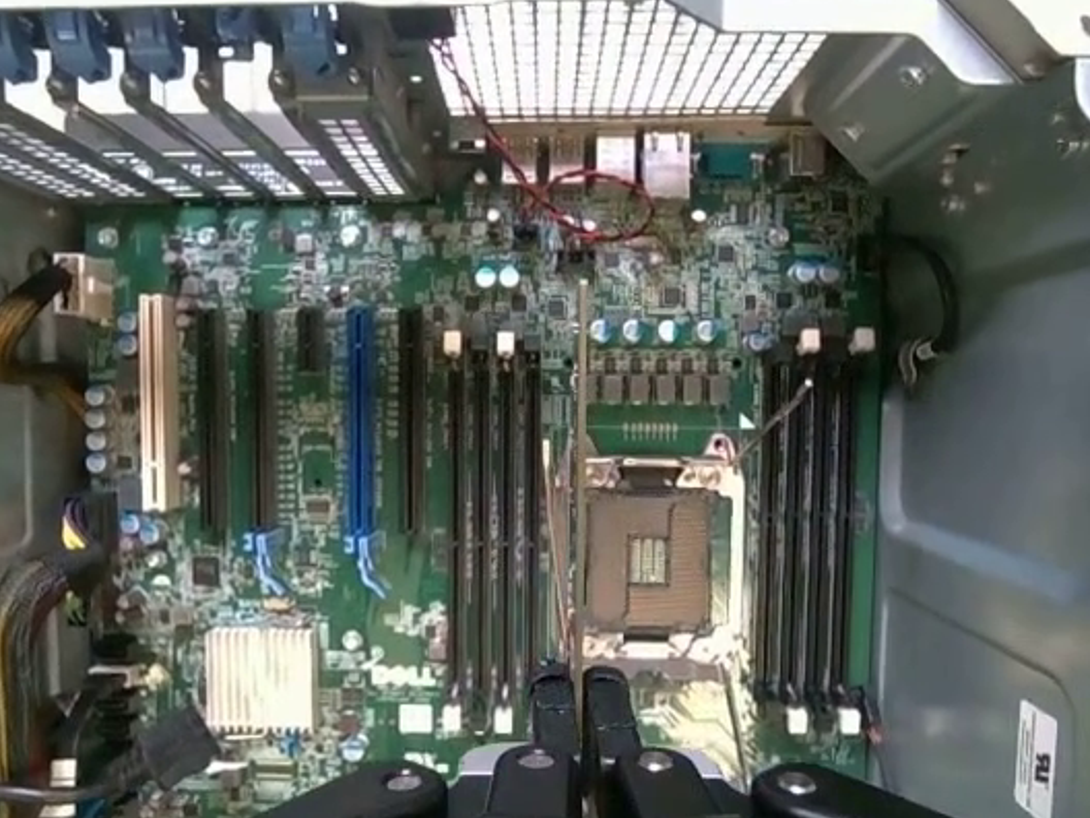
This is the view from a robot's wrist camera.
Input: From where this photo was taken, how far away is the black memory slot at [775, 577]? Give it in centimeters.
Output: Measured from the camera, the black memory slot at [775, 577] is 32.7 centimetres away.
